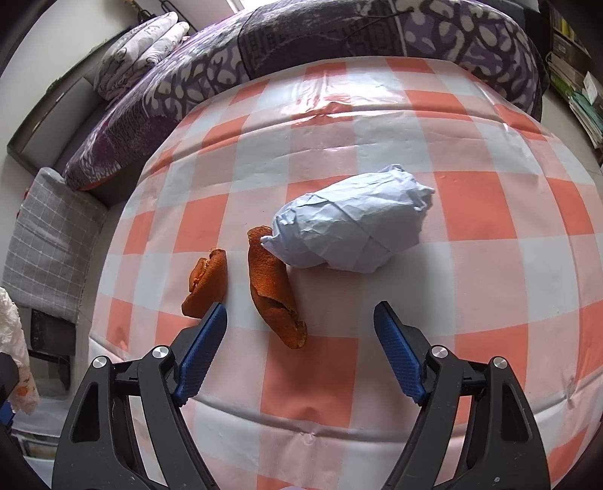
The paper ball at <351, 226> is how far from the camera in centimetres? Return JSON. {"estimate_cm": 10.0}
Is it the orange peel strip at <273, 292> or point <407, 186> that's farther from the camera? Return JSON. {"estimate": "orange peel strip at <273, 292>"}
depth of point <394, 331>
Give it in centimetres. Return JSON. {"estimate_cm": 8.9}
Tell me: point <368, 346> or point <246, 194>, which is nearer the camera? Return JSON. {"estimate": "point <368, 346>"}
